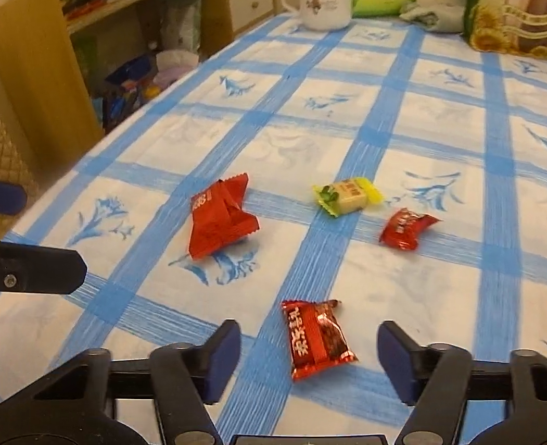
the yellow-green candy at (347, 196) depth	26.5 centimeters
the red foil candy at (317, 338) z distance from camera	19.0 centimeters
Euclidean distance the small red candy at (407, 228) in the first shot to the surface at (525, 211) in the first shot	11.0 centimeters
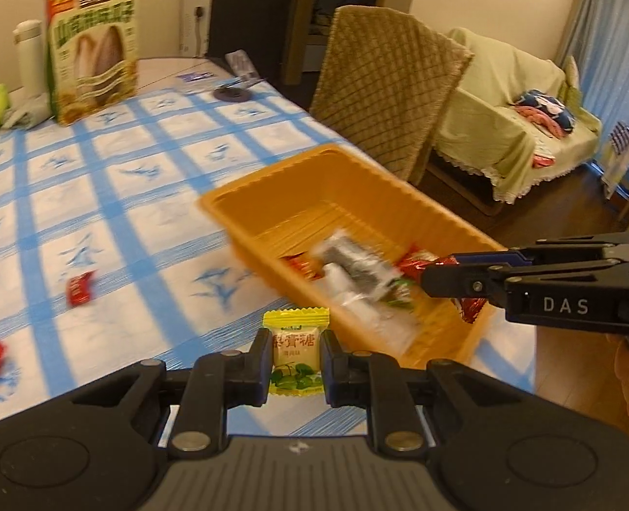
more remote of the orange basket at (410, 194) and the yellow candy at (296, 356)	the orange basket
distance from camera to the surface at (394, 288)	35.9 centimeters
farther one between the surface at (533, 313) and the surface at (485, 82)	the surface at (485, 82)
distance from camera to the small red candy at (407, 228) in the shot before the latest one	23.4 centimeters
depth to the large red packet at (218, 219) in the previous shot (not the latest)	24.7 centimeters
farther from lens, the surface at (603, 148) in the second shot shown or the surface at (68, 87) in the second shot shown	the surface at (603, 148) in the second shot shown
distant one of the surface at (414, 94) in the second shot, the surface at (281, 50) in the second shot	the surface at (281, 50) in the second shot
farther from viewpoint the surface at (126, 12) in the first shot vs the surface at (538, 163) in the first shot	the surface at (126, 12) in the first shot
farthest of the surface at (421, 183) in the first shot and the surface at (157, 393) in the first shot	the surface at (421, 183) in the first shot
